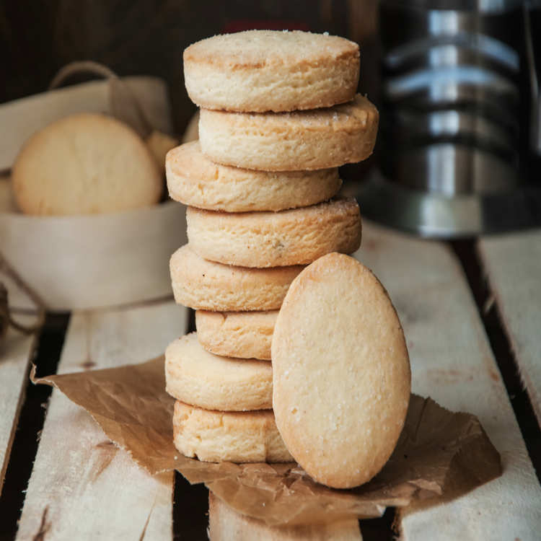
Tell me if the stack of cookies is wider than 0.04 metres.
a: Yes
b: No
a
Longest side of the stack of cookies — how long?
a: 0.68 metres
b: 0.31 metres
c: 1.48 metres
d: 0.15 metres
d
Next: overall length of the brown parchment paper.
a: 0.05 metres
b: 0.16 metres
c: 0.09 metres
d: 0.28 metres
b
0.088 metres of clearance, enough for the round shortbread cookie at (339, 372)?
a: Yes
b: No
a
